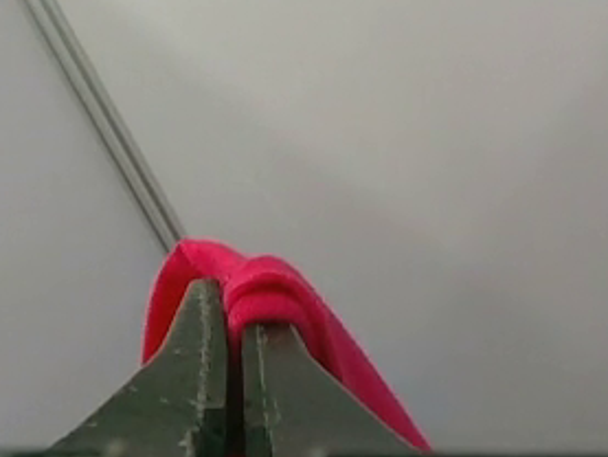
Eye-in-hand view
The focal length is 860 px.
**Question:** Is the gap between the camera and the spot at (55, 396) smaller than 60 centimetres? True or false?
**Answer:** False

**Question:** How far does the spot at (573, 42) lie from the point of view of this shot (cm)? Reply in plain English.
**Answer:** The distance from the camera to the spot at (573, 42) is 73.4 centimetres.

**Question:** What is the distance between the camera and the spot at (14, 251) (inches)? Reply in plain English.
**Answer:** The range from the camera to the spot at (14, 251) is 39.4 inches.

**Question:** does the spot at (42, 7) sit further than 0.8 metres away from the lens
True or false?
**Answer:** True

